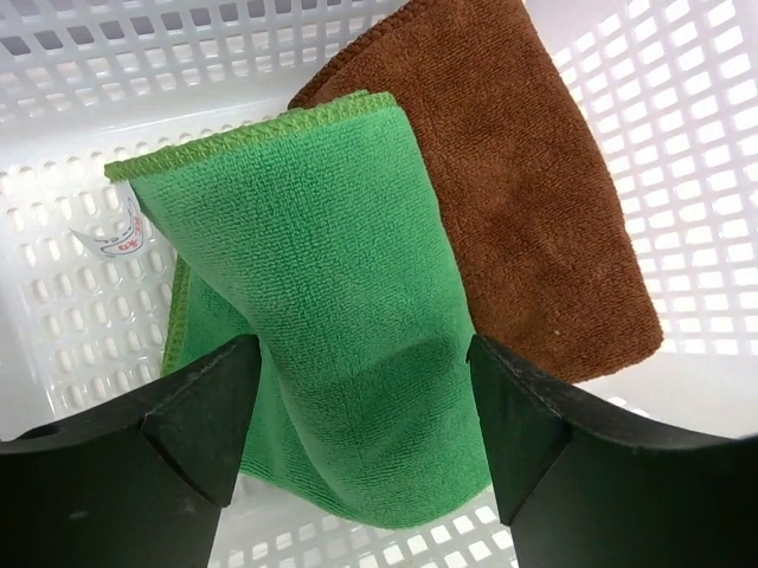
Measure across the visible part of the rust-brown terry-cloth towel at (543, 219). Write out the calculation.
Actual size: about 18.2 cm
Edge pixels: (379, 22), (653, 350)
Apparent size = sqrt((653 - 379)^2 + (350 - 22)^2) = 427 px
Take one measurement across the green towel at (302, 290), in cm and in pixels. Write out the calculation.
Actual size: about 13.1 cm
Edge pixels: (254, 126), (372, 524)
Apparent size = sqrt((372 - 254)^2 + (524 - 126)^2) = 415 px
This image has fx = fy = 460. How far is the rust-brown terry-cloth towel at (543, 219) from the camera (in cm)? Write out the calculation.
Distance from the camera = focal length * actual size / apparent size = 460 * 18.2 / 427 = 19.6 cm
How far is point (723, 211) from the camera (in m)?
0.189
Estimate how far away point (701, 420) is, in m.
0.203
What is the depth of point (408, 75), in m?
0.181
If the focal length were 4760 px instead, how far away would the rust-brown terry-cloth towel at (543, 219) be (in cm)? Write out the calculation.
Distance from the camera = focal length * actual size / apparent size = 4760 * 18.2 / 427 = 202.9 cm
